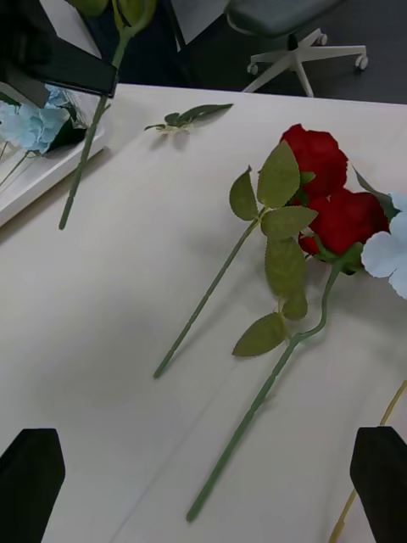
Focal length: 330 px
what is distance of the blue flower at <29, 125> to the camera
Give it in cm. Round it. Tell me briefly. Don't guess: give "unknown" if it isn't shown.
The camera is 61 centimetres from the blue flower at <29, 125>.
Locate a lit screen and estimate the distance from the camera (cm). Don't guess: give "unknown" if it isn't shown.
unknown
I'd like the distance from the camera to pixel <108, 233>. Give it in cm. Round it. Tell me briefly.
That's 49 centimetres.
